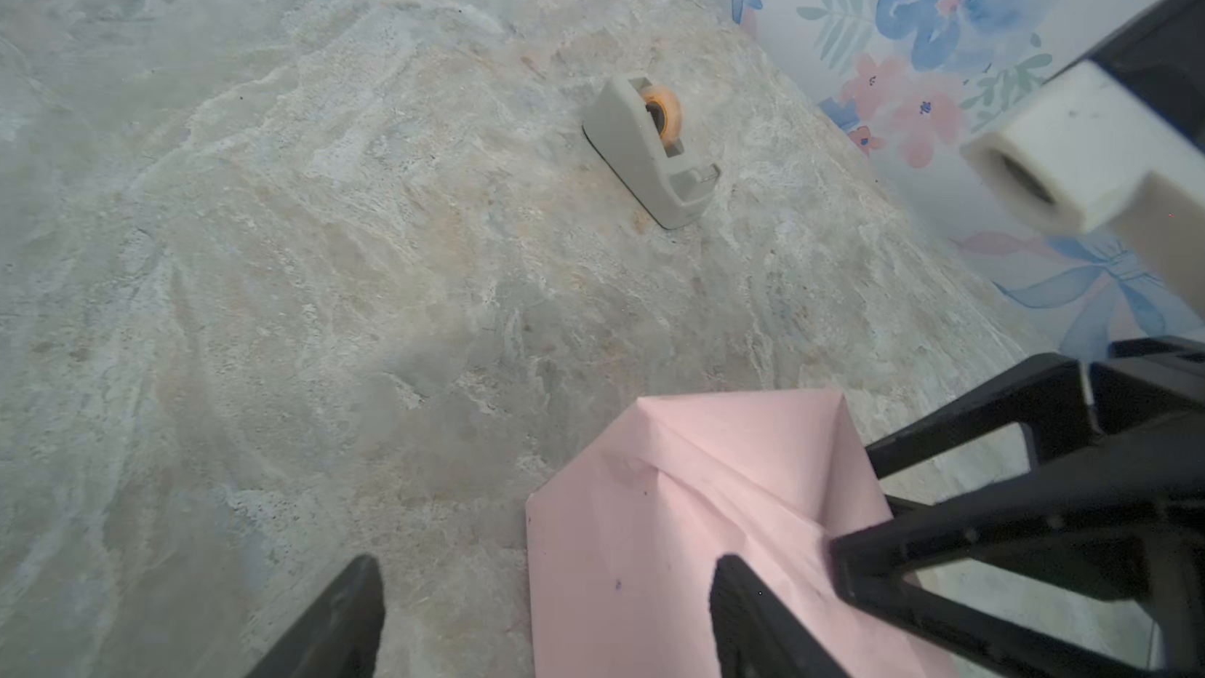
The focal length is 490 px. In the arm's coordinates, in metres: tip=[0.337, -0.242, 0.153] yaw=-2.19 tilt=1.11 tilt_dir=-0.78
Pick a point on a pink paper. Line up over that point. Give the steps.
Pink paper: pixel (706, 477)
Going straight down, the gripper lands at: (443, 634)
Offset right in the picture ≈ 0.049 m
Offset up in the picture ≈ 0.026 m
Picture right, in the arm's axes = (cos(yaw), sin(yaw)) = (cos(-2.19), sin(-2.19)) = (-0.580, -0.814)
Picture up, in the arm's axes = (-sin(yaw), cos(yaw)) = (0.814, -0.580)
Move = offset right × picture right + offset up × picture up = 0.049 × (-0.580, -0.814) + 0.026 × (0.814, -0.580) = (-0.007, -0.055) m
New position = tip + move = (0.337, -0.242) + (-0.007, -0.055) = (0.330, -0.297) m
Length of the move = √((-0.007)² + (-0.055)²) = 0.055 m
Lined up before the move (within 0.02 m)? 0.055 ≥ 0.02, so no
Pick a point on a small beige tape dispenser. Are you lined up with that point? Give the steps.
Small beige tape dispenser: pixel (633, 116)
Going straight down, the gripper lands at: (443, 634)
Offset right in the picture ≈ 0.101 m
Offset up in the picture ≈ 0.311 m
Picture right, in the arm's axes = (cos(yaw), sin(yaw)) = (cos(-2.19), sin(-2.19)) = (-0.580, -0.814)
Picture up, in the arm's axes = (-sin(yaw), cos(yaw)) = (0.814, -0.580)
Move = offset right × picture right + offset up × picture up = 0.101 × (-0.580, -0.814) + 0.311 × (0.814, -0.580) = (0.195, -0.263) m
New position = tip + move = (0.337, -0.242) + (0.195, -0.263) = (0.532, -0.505) m
Length of the move = √(0.195² + (-0.263)²) = 0.327 m
Lined up (within 0.02 m)? 0.327 ≥ 0.02, so no
